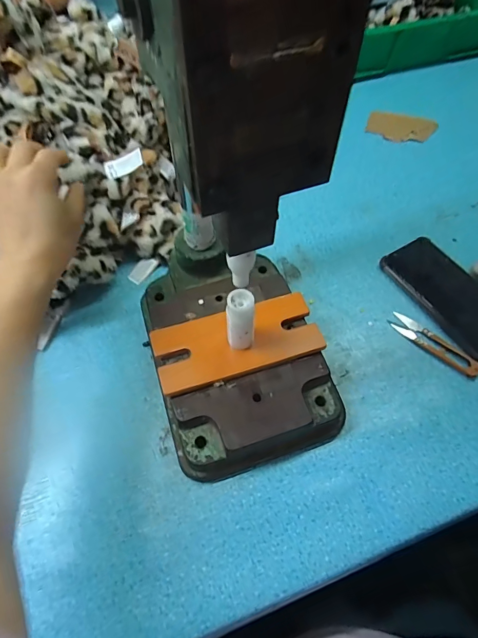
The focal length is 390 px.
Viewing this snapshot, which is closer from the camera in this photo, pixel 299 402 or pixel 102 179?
pixel 299 402

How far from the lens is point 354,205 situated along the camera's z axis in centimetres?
55.1

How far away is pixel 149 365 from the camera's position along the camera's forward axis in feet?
1.370

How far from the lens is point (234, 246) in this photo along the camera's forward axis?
0.247m

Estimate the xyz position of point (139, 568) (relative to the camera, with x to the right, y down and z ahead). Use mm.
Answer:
(-82, 206, 323)

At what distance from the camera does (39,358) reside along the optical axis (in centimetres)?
42.2

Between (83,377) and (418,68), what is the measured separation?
82.7 centimetres

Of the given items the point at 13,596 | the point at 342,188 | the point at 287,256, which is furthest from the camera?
the point at 342,188

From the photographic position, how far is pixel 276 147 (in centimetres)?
19.1

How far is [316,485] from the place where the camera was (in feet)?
1.179

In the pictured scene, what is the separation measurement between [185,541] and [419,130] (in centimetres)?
66.5

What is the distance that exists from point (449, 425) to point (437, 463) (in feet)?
0.138

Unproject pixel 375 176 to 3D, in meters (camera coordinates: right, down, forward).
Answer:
(0.205, -0.214, 0.587)

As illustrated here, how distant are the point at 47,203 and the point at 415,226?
45.6 centimetres

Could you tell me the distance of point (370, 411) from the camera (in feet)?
1.304

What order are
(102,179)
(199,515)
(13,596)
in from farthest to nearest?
1. (102,179)
2. (199,515)
3. (13,596)

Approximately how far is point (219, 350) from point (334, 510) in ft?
0.586

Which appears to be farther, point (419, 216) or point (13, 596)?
point (419, 216)

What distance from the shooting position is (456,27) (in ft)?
2.303

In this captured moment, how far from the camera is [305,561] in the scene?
0.328m

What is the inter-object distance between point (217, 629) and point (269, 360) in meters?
0.219

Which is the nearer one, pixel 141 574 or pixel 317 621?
pixel 141 574

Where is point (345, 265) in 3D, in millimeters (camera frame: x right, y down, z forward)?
(135, -67, 493)
